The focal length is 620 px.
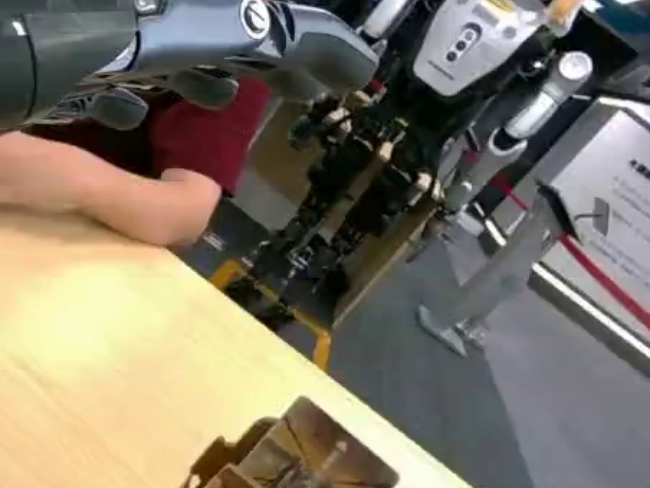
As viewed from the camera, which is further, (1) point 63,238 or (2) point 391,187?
(2) point 391,187

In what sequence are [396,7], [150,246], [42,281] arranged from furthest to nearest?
[396,7]
[150,246]
[42,281]

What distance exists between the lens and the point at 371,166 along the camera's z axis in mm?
2060

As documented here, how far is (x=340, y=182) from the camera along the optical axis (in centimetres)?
207.2

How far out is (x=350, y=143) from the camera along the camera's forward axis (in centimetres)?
202.1

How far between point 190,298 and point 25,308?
188 mm

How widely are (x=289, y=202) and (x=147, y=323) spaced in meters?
2.310

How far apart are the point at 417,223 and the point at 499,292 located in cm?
128.2

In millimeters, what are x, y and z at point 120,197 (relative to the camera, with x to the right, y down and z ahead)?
(-194, -43, 560)

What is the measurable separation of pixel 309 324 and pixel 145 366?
190.6cm

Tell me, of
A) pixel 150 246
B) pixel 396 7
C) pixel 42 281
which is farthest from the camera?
pixel 396 7

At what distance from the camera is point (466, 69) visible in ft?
6.226

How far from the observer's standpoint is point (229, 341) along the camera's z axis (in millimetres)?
563

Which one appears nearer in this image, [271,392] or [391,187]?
[271,392]

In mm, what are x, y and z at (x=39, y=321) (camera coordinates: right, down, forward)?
(-201, 55, 410)

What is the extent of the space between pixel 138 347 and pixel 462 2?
1.714 metres

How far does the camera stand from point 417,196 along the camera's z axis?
82.97 inches

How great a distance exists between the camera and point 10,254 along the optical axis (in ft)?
1.463

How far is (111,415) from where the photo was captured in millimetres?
386

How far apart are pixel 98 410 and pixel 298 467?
18.2 centimetres

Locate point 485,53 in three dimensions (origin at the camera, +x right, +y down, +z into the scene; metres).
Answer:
(0.459, -0.557, 1.884)

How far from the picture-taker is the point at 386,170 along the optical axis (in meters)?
2.057

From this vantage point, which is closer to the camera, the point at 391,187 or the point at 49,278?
the point at 49,278
